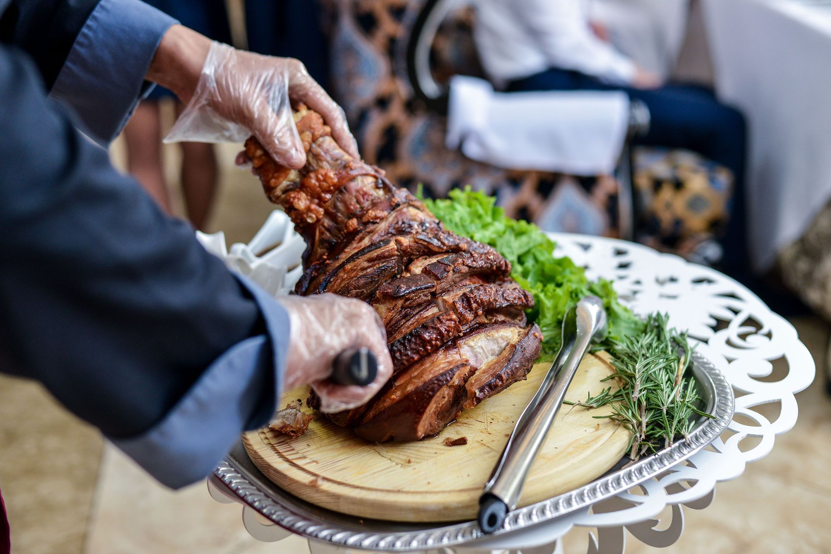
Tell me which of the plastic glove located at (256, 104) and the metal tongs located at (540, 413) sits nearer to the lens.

the metal tongs

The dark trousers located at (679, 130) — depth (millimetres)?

~1729 mm

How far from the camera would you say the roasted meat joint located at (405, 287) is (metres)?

~0.791 m

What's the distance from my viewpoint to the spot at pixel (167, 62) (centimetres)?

~88.7 cm

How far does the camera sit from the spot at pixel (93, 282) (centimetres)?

~56.6 cm

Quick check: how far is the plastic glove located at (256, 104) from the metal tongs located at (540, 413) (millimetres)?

~395 mm

